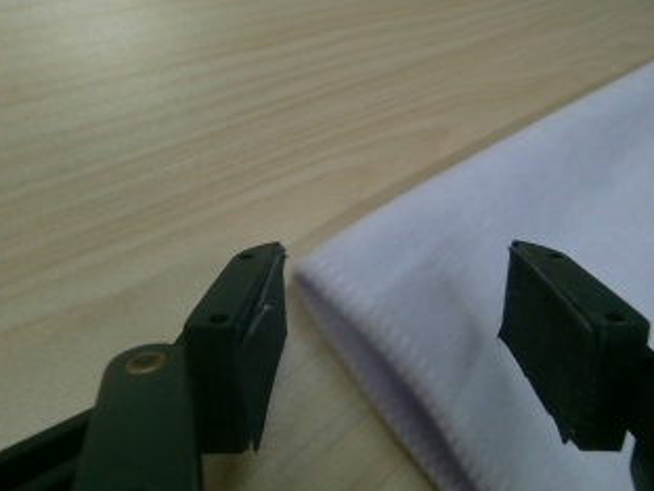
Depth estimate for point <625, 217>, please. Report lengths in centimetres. 16.4 cm
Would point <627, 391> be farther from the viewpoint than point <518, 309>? no
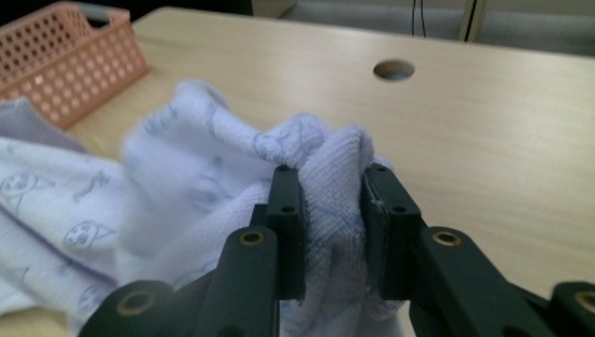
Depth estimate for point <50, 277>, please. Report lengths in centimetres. 19.9 cm
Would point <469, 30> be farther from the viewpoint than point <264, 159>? yes
